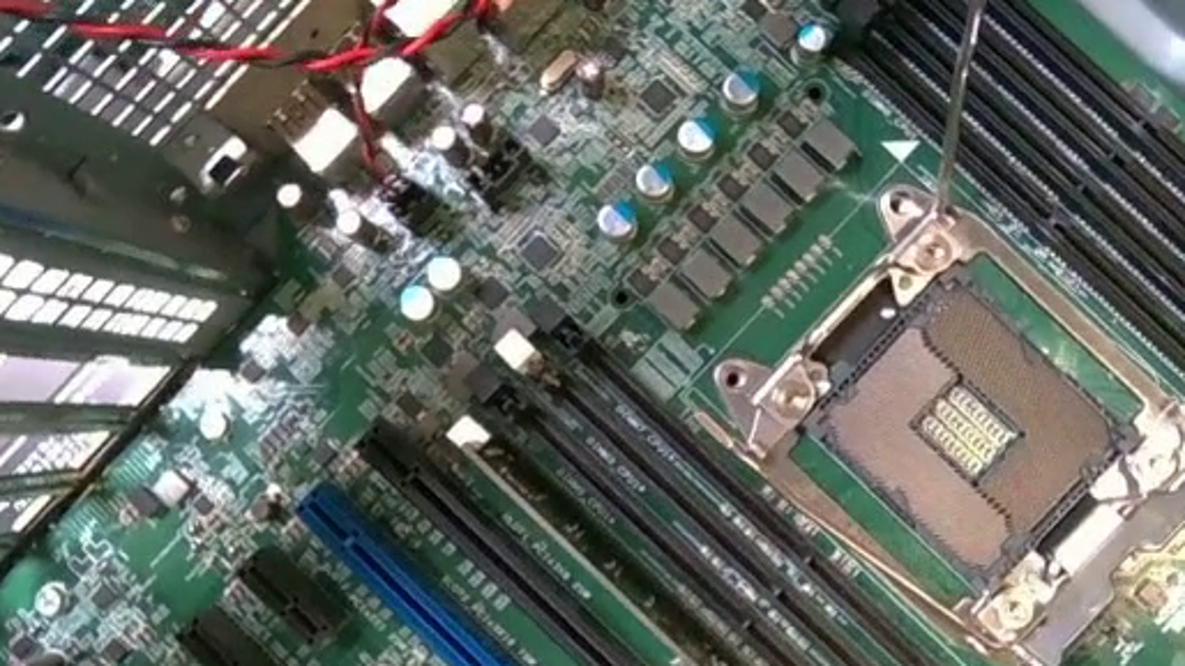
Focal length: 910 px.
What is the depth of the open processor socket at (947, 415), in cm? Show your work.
Real size ≈ 8.5 cm
Edge pixels: (833, 311), (1115, 570)
Size in the image = √((1115 − 833)² + (570 − 311)²) = 383 px
Distance from the camera = focal length × real size ÷ size in the image = 910 × 8.5 ÷ 383 = 20.2 cm
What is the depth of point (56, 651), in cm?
21.8
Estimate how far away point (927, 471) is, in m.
0.210
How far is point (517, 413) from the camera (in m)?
0.202
